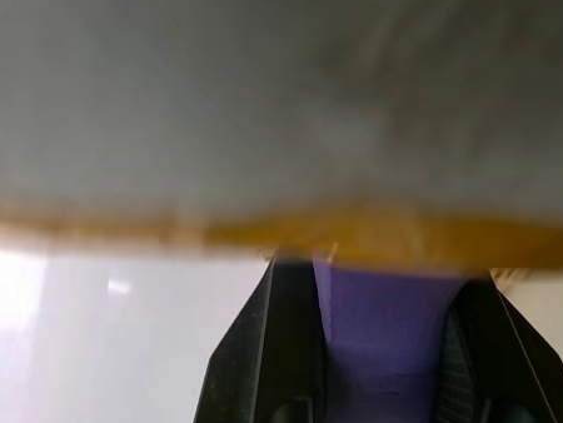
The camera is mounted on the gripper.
1. Quick one: depth of the point at (x=269, y=368) (cm)?
6.1
2. Tell me how far into the scene the point at (x=190, y=65) sits, measured from the camera. Give it in cm.
6.2
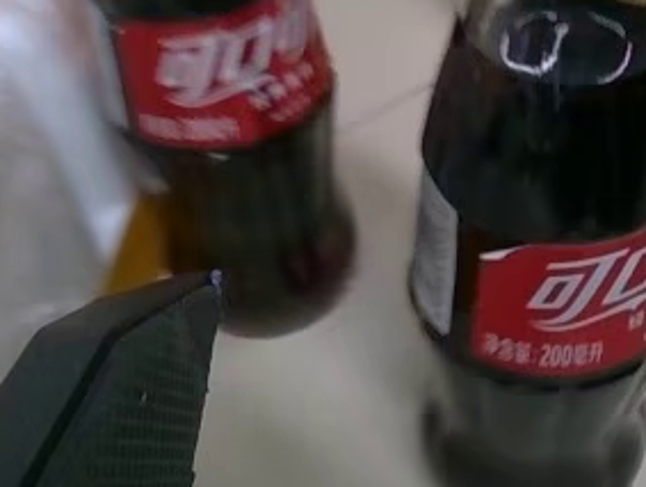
3. Quick one: depth of the point at (x=307, y=113) (cm)?
22.6
4. Tell me how far into the scene the point at (x=523, y=357) sits, measured from the camera. Give it in cm.
15.9
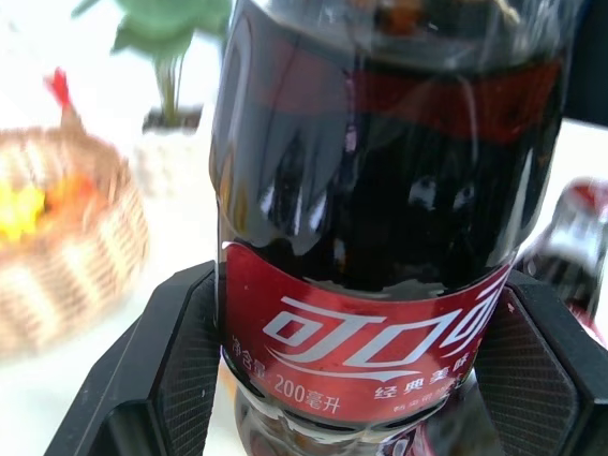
5. Quick one: depth of the point at (x=85, y=263) (cm)?
31.5
6. Tell me how far into the scene the point at (x=369, y=436) sits, measured from the camera. Give it in cm.
7.6
